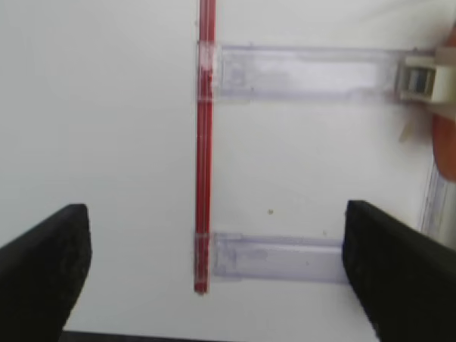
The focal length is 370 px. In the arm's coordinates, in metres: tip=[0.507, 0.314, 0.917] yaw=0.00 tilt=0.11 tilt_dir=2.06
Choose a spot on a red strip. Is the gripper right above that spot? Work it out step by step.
Red strip: pixel (204, 228)
Where the gripper would land: (225, 126)
Gap right in the image ≈ -0.016 m
Gap up in the image ≈ -0.080 m
Image right, in the arm's axes = (cos(yaw), sin(yaw)) = (cos(0.00), sin(0.00)) = (1.000, 0.000)
Image up, in the arm's axes = (-sin(yaw), cos(yaw)) = (0.000, 1.000)
Move = gap right × image right + gap up × image up = -0.016 × (1.000, 0.000) + (-0.080) × (0.000, 1.000) = (-0.016, -0.080) m
Goal = tip + move = (0.507, 0.314) + (-0.016, -0.080) = (0.491, 0.234) m
Distance to move = √((-0.016)² + (-0.080)²) = 0.082 m
Lined up (within 0.02 m)? 0.082 ≥ 0.02, so no
